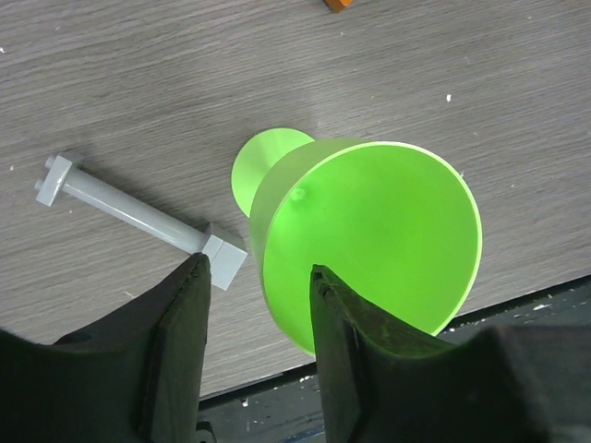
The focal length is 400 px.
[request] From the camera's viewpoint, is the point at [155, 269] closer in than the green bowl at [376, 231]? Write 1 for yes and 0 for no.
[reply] 0
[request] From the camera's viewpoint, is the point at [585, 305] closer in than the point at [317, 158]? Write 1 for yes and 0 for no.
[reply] 0
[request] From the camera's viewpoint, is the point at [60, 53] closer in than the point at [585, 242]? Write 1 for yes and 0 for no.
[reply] 1
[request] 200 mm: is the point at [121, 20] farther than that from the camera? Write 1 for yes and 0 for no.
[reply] 1
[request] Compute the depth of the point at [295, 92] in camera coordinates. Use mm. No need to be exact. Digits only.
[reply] 282
